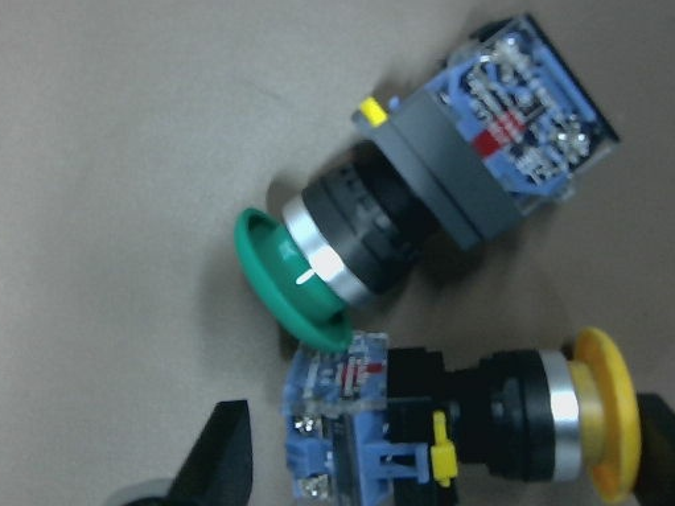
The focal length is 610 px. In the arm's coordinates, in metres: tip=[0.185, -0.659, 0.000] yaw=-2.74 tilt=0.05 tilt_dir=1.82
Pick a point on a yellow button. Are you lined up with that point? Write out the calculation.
Yellow button: pixel (474, 427)
Going straight down, the gripper lands at: (433, 411)
Offset right in the image: about 0.008 m
Offset up in the image: about 0.012 m, ignoring height (the point only appears below the landing spot because of the viewpoint)
Image right, in the arm's axes = (cos(yaw), sin(yaw)) = (cos(-2.74), sin(-2.74)) = (-0.920, -0.391)
Image up, in the arm's axes = (-sin(yaw), cos(yaw)) = (0.391, -0.920)
Move = offset right * image right + offset up * image up = 0.008 * (-0.920, -0.391) + 0.012 * (0.391, -0.920) = (-0.003, -0.014) m
Goal = tip + move = (0.185, -0.659) + (-0.003, -0.014) = (0.182, -0.673) m
Length of the move = sqrt((-0.003)^2 + (-0.014)^2) = 0.014 m
Lined up (within 0.02 m)? 0.014 < 0.02, so yes
